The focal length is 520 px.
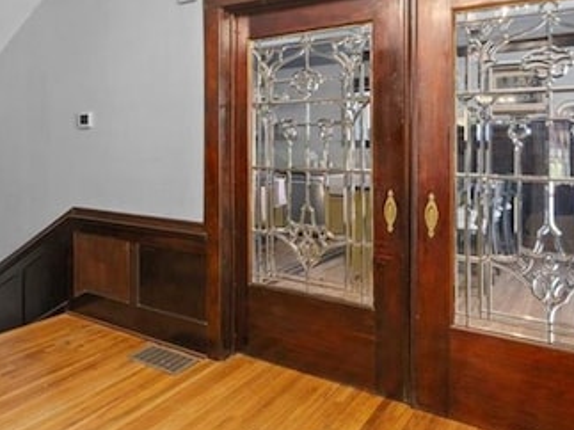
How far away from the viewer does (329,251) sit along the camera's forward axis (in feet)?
9.36

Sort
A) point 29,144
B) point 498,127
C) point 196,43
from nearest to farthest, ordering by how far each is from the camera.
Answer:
1. point 498,127
2. point 196,43
3. point 29,144

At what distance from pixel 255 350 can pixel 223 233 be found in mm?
680

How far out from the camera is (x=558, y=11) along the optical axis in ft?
7.47

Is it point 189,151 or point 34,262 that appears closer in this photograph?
point 189,151

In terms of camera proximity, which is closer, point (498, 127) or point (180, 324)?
point (498, 127)

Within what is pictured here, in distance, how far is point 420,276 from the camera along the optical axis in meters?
2.63

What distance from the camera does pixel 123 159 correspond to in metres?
3.25

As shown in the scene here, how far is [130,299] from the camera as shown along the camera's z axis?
3308 millimetres

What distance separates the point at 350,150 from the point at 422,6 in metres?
0.74

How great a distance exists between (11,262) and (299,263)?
243 centimetres

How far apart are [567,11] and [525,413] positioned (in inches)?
64.5

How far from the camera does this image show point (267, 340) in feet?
9.95

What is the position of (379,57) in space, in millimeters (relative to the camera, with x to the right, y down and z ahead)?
(429, -760, 2566)

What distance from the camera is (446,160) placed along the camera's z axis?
8.25 feet

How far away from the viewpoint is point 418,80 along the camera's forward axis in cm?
250

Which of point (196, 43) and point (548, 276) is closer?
point (548, 276)

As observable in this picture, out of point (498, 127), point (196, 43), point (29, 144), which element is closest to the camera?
point (498, 127)

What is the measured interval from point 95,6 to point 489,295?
2855 mm

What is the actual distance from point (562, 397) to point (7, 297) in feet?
11.9

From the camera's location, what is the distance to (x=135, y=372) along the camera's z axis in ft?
9.13

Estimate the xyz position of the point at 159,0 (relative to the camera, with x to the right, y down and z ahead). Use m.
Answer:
(-0.78, -1.31, 3.00)

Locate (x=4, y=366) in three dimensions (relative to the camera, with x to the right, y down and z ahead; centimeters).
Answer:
(-150, 81, 266)
